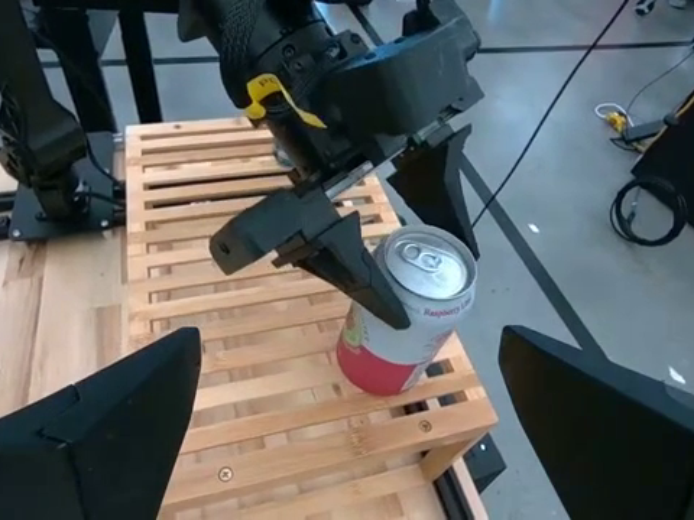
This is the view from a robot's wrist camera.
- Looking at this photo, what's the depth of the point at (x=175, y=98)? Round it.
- About 2.2 m.
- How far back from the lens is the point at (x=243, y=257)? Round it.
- About 0.2 m.
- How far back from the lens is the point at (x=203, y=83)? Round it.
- About 2.3 m.
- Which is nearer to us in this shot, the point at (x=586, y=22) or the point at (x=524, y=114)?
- The point at (x=524, y=114).
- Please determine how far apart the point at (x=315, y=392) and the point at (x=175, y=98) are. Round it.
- About 2.2 m.
